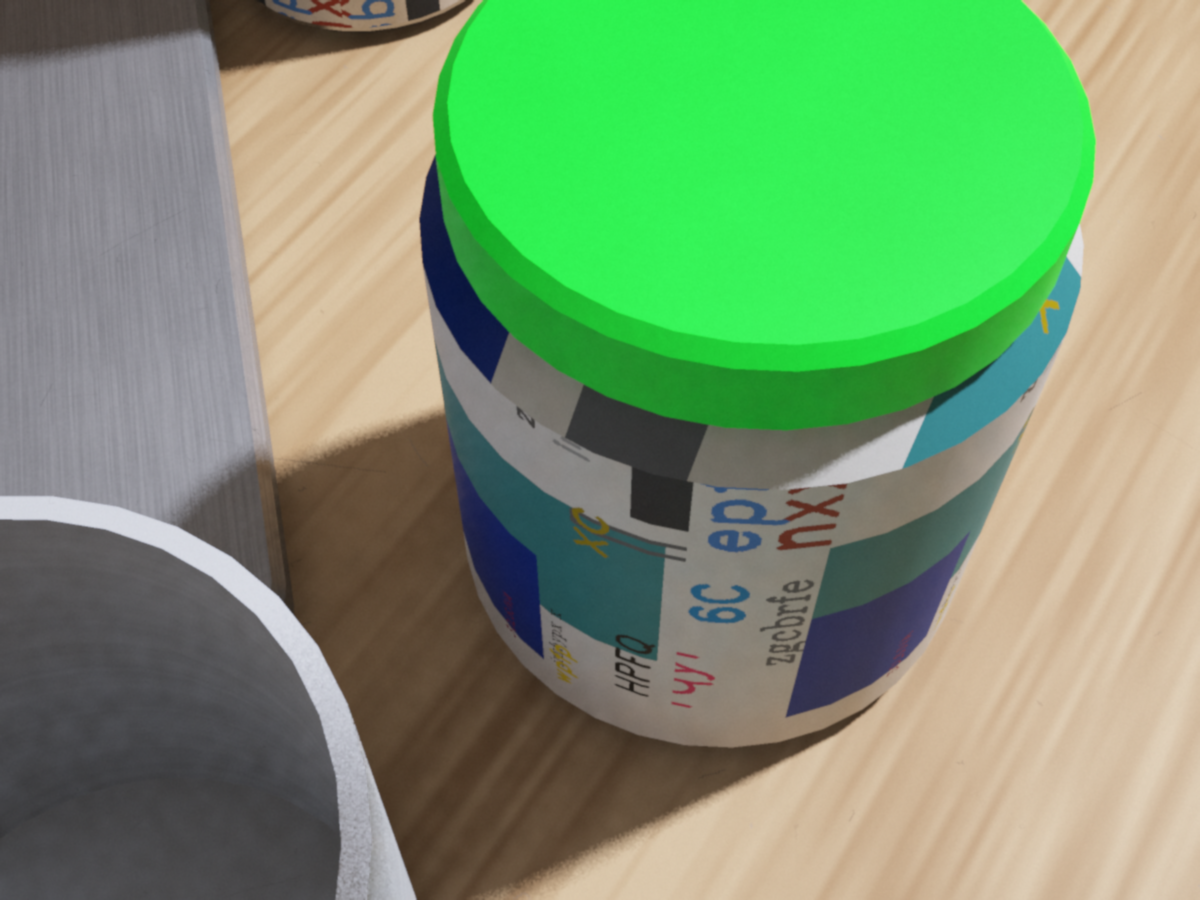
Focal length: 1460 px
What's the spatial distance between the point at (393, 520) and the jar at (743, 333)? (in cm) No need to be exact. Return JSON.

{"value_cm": 12}

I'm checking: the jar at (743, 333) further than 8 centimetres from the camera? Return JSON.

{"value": true}

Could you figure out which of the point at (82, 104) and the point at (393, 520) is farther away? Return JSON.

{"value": "point at (82, 104)"}

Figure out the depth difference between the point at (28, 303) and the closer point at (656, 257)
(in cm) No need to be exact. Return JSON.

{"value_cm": 11}

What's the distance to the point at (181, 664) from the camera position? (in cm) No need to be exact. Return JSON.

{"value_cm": 19}

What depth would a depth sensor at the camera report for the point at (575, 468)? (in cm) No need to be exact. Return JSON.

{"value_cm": 17}

